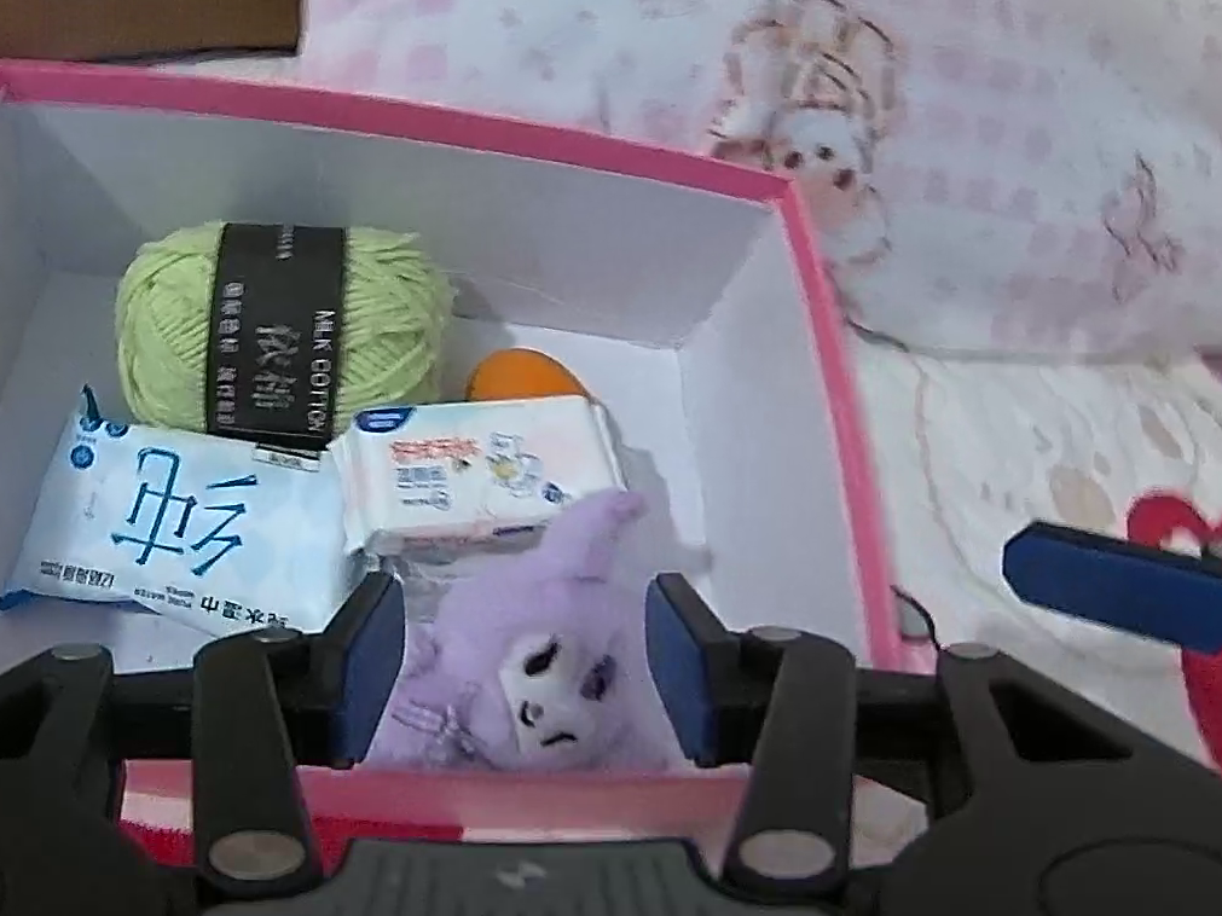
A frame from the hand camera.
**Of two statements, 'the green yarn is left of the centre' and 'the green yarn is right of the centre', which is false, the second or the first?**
the second

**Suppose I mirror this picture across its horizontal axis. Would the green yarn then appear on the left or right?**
left

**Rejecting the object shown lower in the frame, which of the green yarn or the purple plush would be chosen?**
the green yarn

